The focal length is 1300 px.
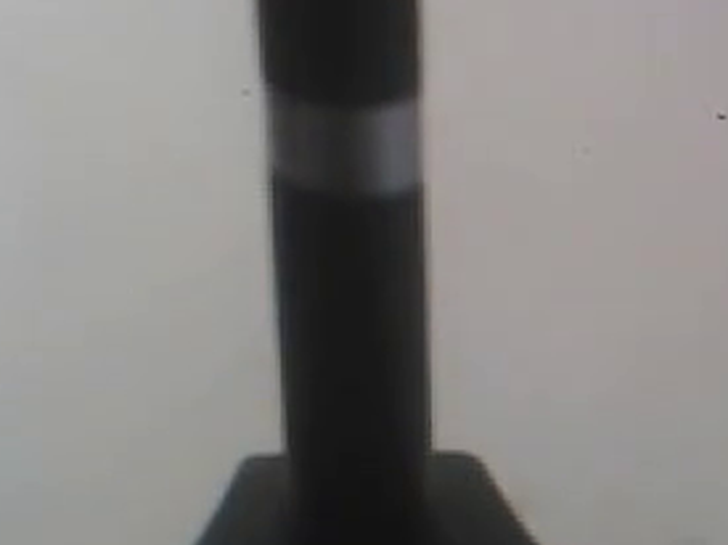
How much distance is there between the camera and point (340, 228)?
8.6 centimetres

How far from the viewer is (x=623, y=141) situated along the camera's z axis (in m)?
0.492

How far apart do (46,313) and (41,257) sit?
29 millimetres

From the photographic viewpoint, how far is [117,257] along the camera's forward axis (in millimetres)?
473

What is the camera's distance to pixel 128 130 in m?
0.524

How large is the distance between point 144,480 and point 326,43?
33.7 cm

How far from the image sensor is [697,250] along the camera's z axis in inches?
17.71

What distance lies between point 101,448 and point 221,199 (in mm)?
117

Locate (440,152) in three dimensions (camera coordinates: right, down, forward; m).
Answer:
(0.029, -0.046, 0.498)

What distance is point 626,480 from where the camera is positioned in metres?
0.388

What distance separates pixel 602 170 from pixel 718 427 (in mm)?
121

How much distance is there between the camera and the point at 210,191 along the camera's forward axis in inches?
19.46

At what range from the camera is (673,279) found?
1.447 feet

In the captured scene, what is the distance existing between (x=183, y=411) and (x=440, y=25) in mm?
222

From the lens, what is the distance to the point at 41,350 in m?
0.445

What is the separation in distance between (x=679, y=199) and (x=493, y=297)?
0.081 meters

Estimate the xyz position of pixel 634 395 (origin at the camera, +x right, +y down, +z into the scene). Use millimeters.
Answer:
(84, 38, 409)

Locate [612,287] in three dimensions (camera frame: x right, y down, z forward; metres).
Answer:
(0.084, 0.005, 0.442)
